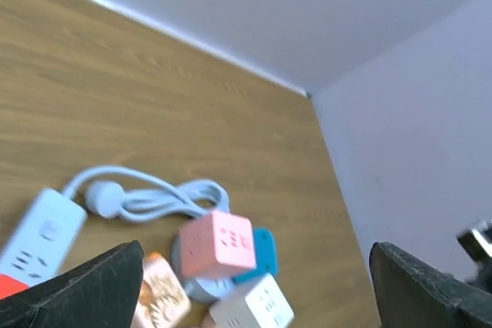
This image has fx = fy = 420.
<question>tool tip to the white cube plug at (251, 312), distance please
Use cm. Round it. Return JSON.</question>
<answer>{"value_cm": 31}</answer>
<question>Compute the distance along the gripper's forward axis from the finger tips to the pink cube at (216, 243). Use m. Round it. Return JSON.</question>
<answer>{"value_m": 0.16}</answer>
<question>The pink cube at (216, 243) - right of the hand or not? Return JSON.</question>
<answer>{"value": false}</answer>
